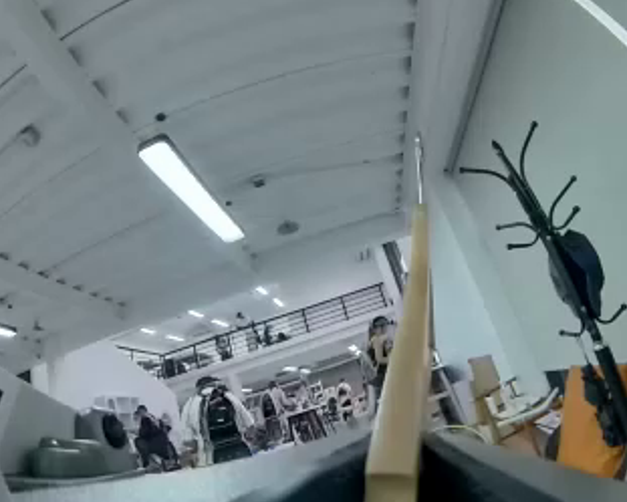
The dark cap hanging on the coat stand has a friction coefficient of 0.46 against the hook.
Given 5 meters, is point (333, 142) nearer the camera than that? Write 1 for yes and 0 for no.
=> 1
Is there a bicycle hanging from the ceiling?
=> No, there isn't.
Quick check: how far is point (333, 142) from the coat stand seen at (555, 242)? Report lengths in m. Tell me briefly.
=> approx 1.98 meters
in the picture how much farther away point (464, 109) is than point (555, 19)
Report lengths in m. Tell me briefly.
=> It's 1.00 meters farther away.
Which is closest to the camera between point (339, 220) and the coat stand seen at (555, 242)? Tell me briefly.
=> The coat stand seen at (555, 242), I think.
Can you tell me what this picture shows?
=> It's a low, upward-looking view of a large indoor workspace with a white ceiling, strip lights, a railed upper level, people in the background and a black coat stand on the right.
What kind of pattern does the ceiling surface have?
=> Parallel ridges or ribs
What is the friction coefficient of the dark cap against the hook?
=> The cap's friction coefficient against the hook is 0.46.
